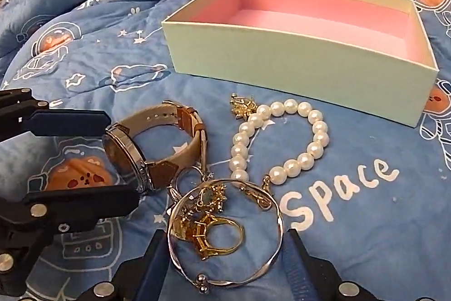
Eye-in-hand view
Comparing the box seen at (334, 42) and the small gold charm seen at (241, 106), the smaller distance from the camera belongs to the box.
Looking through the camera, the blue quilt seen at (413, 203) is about 127 mm away.
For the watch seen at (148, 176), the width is 58 mm.
